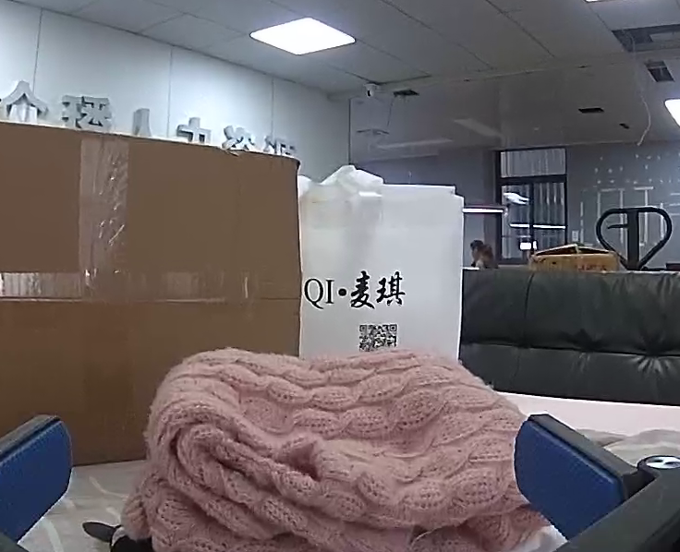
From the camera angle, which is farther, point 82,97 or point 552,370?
point 82,97

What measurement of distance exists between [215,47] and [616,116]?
3.288 metres

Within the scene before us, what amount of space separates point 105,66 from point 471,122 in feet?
9.790

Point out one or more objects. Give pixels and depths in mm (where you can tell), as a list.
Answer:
- pink cable-knit sweater [323,456]
- white bag [381,281]: 766 mm

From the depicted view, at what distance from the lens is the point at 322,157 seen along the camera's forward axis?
238.90 inches

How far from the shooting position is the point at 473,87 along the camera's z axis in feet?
18.493

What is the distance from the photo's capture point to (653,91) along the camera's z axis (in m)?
5.123

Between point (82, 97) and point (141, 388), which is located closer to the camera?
point (141, 388)

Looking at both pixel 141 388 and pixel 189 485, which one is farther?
pixel 141 388

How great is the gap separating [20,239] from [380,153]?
5.652 m

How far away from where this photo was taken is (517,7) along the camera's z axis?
4.122 meters

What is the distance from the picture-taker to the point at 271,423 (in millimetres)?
354

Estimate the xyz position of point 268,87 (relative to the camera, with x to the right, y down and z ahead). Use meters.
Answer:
(-0.591, -1.583, 5.624)

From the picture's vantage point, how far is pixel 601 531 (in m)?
0.074

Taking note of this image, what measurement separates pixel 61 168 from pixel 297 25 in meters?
4.372

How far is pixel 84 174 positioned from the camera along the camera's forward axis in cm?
52.2

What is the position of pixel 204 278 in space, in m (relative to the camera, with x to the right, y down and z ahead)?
(-0.119, 0.002, 0.601)

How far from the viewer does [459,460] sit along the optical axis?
12.95 inches
